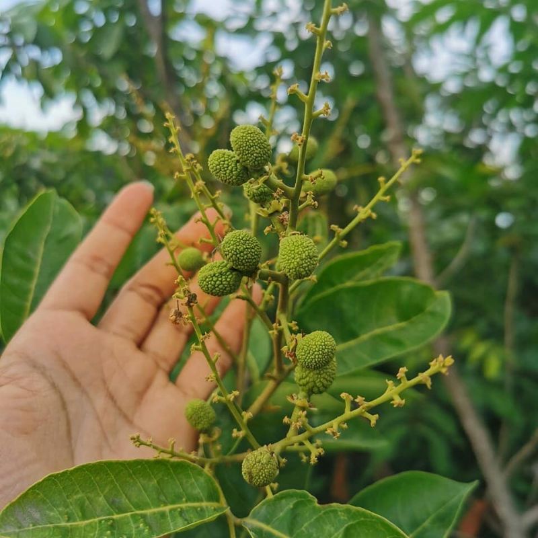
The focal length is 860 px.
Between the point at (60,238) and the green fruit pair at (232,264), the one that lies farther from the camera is the point at (60,238).
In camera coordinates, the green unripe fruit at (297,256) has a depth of thirty-six centimetres.
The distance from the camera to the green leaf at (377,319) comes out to forty-four centimetres.
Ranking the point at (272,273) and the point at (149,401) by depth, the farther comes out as the point at (149,401).
